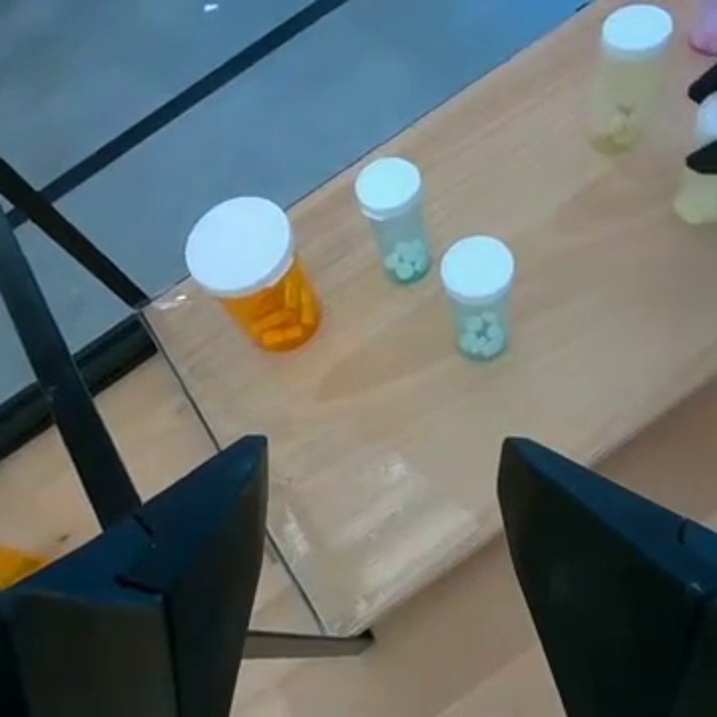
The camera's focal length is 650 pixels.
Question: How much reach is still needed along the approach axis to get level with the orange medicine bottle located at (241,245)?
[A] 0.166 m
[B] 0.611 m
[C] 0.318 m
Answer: A

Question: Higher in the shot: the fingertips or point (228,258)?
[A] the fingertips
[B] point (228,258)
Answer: B

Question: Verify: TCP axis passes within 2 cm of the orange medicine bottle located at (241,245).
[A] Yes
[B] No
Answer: B

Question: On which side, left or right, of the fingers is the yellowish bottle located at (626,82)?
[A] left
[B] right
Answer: B

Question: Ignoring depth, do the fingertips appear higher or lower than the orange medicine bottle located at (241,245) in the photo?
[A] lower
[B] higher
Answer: A

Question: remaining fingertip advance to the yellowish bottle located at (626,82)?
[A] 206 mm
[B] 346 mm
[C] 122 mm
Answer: A

